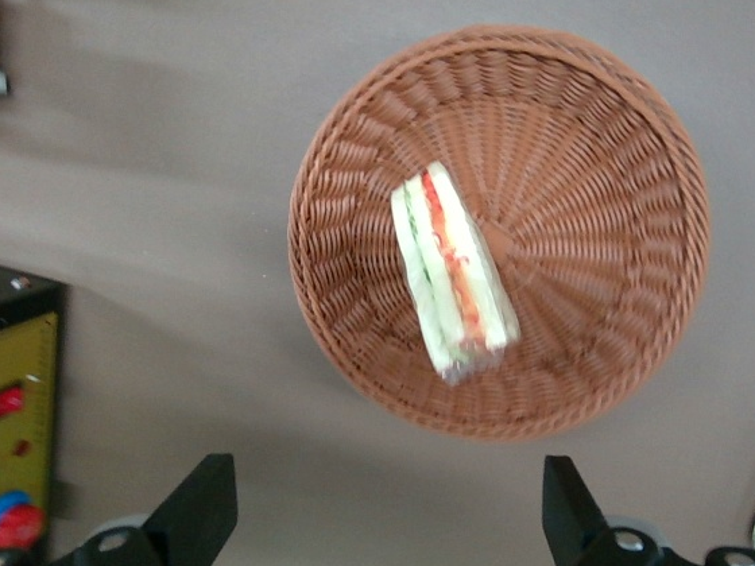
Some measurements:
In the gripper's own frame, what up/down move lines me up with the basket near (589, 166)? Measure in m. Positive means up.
0.109
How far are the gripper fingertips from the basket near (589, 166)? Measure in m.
0.295
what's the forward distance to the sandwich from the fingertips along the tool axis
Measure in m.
0.173
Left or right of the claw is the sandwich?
right
